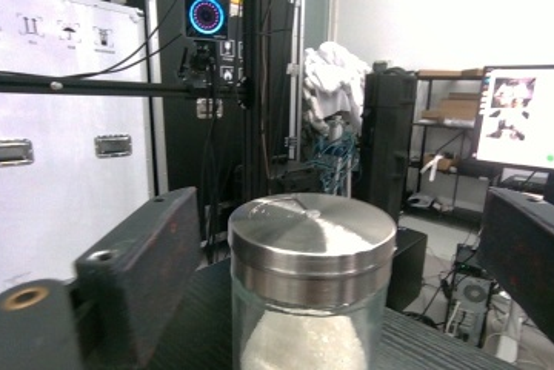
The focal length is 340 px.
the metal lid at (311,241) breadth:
44 millimetres
